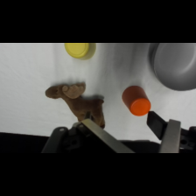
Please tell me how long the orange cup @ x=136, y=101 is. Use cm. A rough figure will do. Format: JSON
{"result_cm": 9}

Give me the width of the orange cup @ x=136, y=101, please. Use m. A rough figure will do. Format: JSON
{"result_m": 0.06}

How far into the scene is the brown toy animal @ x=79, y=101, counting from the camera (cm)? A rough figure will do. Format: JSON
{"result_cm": 34}

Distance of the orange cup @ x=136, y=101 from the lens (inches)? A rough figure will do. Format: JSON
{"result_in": 11}

